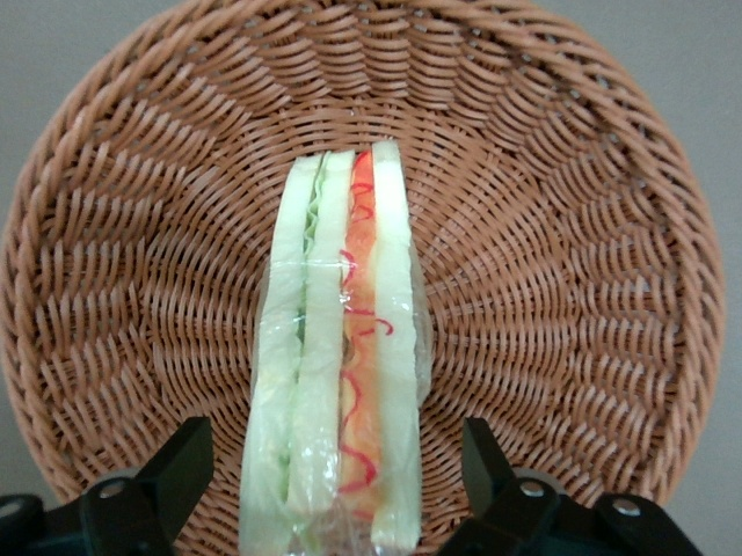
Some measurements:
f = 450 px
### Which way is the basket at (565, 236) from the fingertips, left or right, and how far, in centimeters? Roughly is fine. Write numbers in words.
ten centimetres right

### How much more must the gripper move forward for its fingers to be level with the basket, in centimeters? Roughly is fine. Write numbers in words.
six centimetres

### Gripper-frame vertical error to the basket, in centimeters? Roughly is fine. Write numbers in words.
seven centimetres up

